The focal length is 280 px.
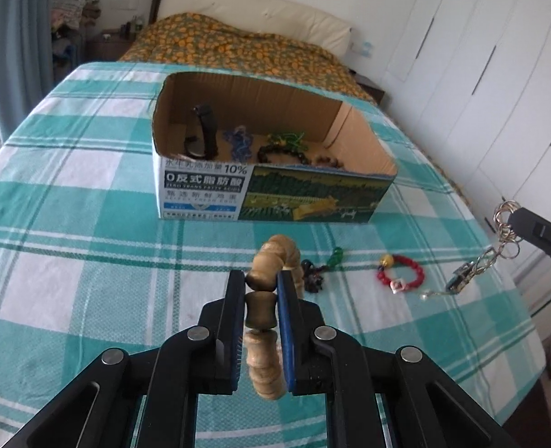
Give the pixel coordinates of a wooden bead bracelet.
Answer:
[266,343]

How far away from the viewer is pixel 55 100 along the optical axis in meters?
0.363

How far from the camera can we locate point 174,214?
277 mm

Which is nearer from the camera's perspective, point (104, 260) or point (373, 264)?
point (104, 260)

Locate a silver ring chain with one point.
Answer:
[504, 234]

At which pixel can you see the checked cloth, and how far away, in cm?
[34, 270], 18.5 cm

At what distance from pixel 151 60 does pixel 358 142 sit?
4.871 ft

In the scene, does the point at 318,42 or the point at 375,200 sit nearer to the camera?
the point at 375,200

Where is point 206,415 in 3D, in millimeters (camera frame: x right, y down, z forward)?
(-48, 142, 167)

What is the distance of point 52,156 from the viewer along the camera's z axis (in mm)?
280

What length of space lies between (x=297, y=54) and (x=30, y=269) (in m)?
2.213

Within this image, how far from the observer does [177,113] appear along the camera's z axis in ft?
1.253

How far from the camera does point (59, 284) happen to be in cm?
18.9

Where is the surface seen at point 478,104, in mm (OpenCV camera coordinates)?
(1563, -869, 1582)

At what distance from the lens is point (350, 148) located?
0.427 meters

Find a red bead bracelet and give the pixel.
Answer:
[402, 275]

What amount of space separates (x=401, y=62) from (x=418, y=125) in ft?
2.431

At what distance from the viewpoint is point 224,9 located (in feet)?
5.486

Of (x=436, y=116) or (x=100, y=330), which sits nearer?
(x=100, y=330)

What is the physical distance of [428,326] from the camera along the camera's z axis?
0.282 metres

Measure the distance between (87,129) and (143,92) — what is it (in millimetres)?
169

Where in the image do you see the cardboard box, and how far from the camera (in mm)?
(197, 188), 260 mm
